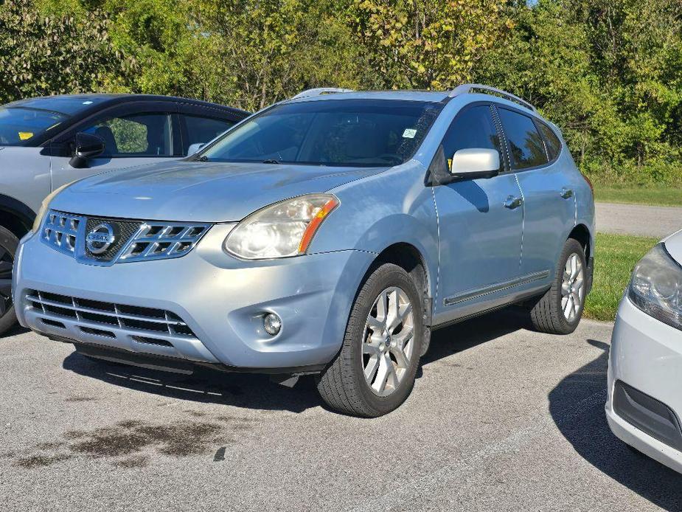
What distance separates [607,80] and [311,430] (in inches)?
1317

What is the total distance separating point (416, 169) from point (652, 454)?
7.31 feet

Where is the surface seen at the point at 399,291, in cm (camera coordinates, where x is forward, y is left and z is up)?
(483, -31, -18)

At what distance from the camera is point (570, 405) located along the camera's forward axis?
16.7ft

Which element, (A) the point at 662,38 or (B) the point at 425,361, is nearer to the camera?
(B) the point at 425,361

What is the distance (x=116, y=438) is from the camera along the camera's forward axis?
169 inches

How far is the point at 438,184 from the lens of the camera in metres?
5.27

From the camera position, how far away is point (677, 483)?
3.96 meters

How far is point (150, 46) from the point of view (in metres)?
38.4

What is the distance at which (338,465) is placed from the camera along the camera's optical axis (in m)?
4.03

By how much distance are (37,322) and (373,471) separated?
1959mm

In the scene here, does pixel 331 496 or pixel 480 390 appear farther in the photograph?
pixel 480 390

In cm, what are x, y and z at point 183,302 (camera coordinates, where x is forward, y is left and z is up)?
(418, 72, -21)

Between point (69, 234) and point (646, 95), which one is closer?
point (69, 234)

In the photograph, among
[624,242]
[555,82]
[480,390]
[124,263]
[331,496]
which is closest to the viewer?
[331,496]

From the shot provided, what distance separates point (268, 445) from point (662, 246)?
195 cm

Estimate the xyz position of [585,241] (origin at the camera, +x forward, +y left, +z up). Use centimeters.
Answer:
(734, -195, 11)

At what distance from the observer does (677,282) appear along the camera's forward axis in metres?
3.47

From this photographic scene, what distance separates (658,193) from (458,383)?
22.8 meters

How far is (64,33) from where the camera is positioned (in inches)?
642

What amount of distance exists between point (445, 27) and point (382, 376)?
13703 mm

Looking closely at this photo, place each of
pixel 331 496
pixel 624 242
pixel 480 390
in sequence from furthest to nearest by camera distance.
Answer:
pixel 624 242, pixel 480 390, pixel 331 496

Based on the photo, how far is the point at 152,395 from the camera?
16.6 ft
